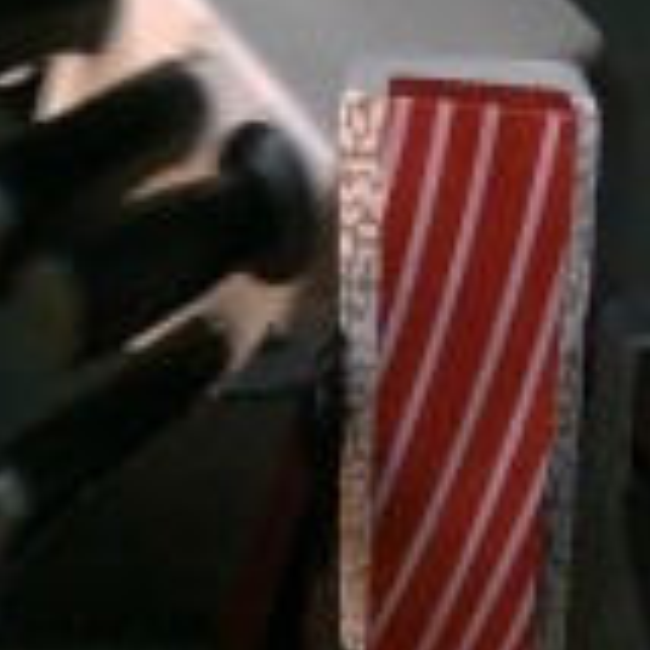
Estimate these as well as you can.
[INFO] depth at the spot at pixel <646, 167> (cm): 28.2
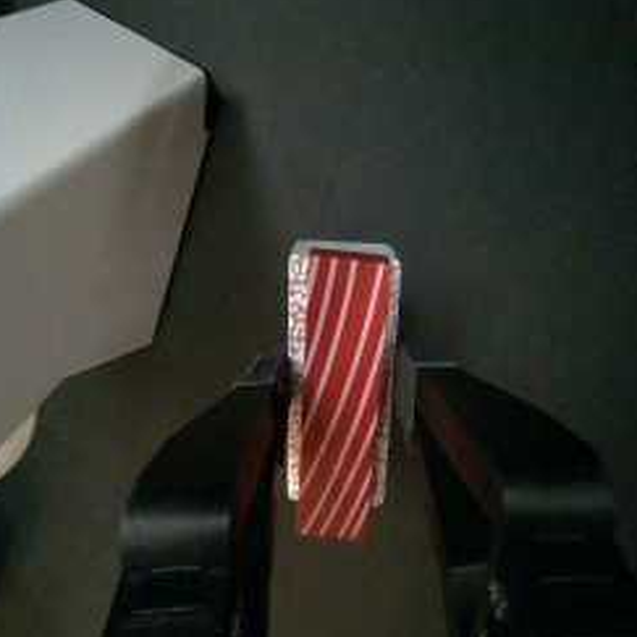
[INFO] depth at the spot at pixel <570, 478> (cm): 7.2
